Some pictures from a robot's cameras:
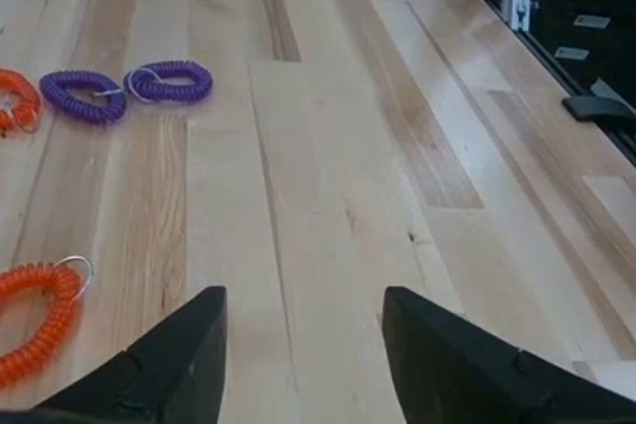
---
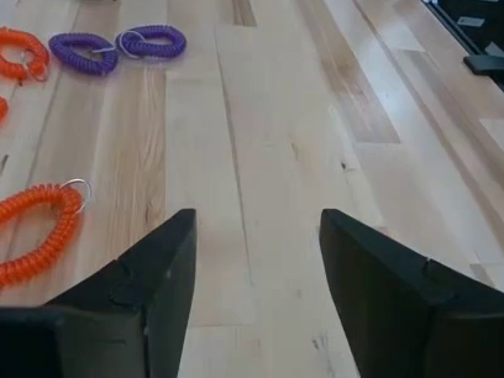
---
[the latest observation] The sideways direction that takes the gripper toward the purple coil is left.
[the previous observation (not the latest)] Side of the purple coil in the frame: left.
